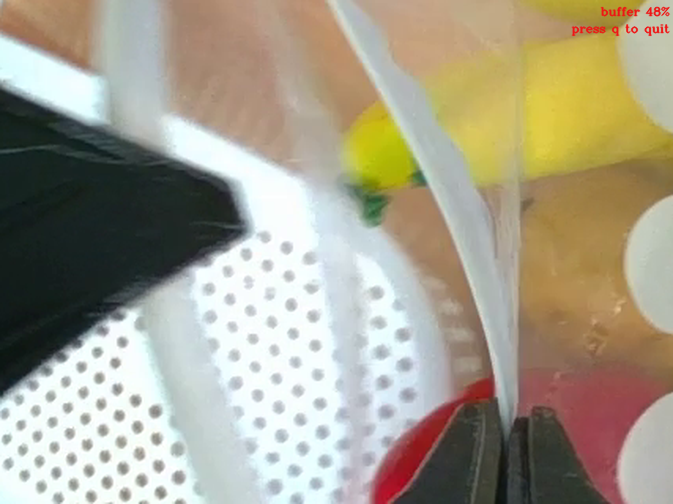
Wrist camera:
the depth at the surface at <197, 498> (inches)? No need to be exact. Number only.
18

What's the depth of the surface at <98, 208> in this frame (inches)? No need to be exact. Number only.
7

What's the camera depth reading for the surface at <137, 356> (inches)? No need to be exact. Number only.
19

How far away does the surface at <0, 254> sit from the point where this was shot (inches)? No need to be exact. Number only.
7

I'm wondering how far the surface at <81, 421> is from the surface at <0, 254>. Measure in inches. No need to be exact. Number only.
14

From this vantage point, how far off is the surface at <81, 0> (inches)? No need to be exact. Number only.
20

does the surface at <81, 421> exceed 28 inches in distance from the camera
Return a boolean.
false

